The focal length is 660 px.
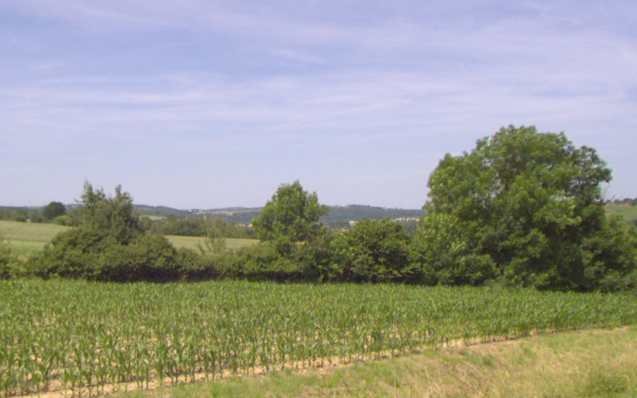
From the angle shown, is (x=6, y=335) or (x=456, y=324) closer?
(x=6, y=335)

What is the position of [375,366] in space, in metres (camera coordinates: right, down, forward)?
(1.20, 3.43, 14.30)

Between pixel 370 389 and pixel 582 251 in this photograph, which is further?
pixel 582 251

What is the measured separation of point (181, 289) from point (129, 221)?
9002mm

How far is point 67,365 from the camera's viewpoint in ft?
35.6

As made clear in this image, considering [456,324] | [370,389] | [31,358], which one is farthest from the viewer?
[456,324]

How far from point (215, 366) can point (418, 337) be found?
7841mm

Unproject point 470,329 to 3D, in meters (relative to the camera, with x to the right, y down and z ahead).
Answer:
(4.55, 3.88, 21.16)

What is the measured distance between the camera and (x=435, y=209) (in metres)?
51.6

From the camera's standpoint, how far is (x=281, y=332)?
16693 mm

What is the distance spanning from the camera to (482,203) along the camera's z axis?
161ft

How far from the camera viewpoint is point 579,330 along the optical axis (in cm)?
2411

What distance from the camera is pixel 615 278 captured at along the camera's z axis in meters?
50.3

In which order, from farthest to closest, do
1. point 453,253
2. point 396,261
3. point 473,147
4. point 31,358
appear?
point 473,147 → point 453,253 → point 396,261 → point 31,358

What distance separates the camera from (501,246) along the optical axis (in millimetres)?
47688

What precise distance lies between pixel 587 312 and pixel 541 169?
2244 cm

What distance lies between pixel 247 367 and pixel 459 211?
3768 cm

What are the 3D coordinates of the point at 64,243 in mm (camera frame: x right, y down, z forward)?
(-13264, 2118, 33065)

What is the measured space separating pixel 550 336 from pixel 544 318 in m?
1.99

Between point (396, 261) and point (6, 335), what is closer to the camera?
point (6, 335)

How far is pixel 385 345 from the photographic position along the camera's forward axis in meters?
17.6

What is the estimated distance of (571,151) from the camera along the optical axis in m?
52.3

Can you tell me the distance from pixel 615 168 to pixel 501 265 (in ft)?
38.5
